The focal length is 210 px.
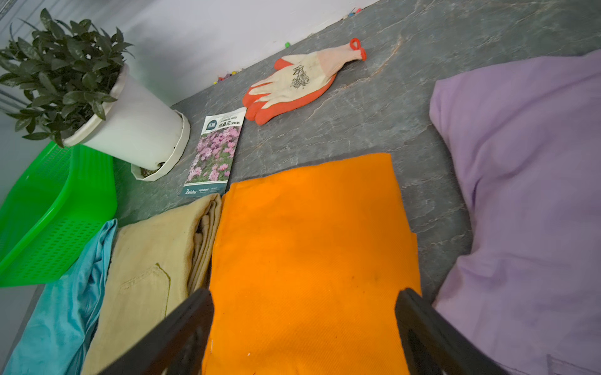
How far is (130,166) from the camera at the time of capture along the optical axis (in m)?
0.524

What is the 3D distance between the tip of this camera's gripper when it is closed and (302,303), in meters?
0.121

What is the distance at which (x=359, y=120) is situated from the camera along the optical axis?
28.8cm

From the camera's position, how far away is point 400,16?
1.068 feet

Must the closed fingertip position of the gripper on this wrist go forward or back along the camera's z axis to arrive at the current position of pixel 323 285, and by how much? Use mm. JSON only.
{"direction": "forward", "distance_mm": 106}

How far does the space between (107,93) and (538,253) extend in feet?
1.742

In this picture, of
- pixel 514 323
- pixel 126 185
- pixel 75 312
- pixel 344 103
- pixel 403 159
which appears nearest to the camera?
pixel 514 323

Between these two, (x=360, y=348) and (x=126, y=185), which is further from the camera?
(x=126, y=185)

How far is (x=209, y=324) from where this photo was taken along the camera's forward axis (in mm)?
96

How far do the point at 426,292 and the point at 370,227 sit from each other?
0.072m

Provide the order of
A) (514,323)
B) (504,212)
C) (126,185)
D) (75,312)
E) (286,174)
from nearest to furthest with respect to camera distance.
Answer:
(514,323) < (504,212) < (286,174) < (75,312) < (126,185)

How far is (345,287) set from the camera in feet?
0.632

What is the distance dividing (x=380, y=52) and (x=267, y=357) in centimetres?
38.7

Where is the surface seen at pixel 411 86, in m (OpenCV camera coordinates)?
(0.144, -0.119, 0.273)

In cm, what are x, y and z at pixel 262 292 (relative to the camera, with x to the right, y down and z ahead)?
(-4.0, 10.6, 22.2)

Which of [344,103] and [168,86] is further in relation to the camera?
[168,86]

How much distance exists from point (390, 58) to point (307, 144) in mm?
166

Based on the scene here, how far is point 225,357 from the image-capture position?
0.213 metres

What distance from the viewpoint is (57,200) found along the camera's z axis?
0.334m

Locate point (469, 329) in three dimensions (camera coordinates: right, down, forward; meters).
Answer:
(0.126, 0.101, 0.157)

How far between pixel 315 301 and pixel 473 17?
378 millimetres

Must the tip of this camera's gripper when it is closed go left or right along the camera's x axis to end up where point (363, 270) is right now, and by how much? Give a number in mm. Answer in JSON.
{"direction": "right", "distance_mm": 57}

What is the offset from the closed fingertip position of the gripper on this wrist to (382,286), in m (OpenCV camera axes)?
(0.070, 0.031, 0.086)

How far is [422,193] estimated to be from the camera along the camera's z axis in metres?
0.222

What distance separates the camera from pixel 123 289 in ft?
1.037

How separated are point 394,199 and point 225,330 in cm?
21.6

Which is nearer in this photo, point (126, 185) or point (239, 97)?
point (239, 97)
